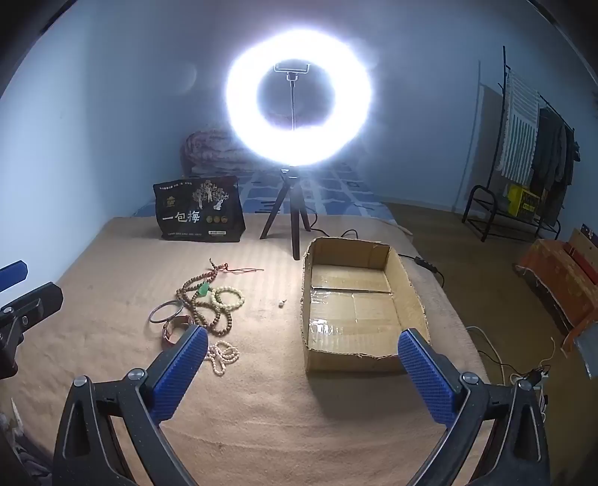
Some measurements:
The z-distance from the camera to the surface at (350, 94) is 34.2 centimeters.
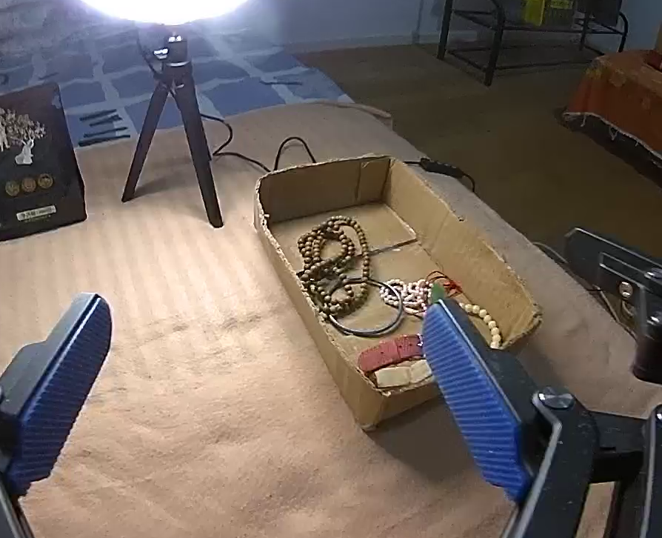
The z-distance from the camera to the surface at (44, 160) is 40.3 centimeters.
